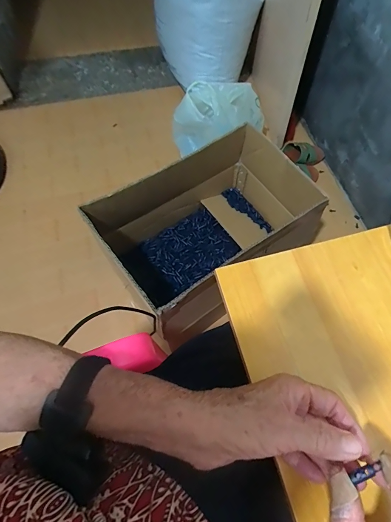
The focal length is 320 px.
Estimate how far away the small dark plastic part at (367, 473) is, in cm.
23.0
